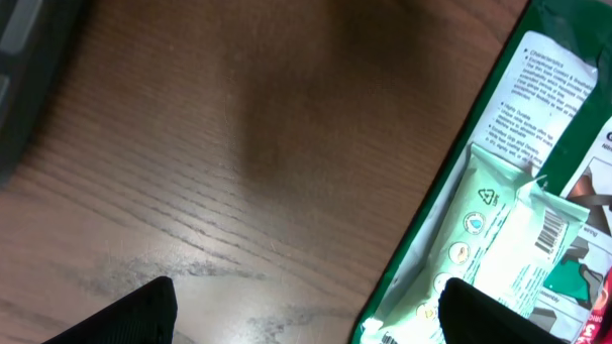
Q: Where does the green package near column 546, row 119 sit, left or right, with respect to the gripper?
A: right
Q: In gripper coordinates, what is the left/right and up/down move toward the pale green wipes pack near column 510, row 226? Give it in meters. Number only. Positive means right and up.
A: [+0.117, -0.033]
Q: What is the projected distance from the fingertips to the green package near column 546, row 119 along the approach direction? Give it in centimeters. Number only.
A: 12.3
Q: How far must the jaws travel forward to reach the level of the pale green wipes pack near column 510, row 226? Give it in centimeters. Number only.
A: 8.4
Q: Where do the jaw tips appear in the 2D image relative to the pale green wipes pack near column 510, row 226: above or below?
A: below
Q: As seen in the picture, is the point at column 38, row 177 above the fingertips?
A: yes
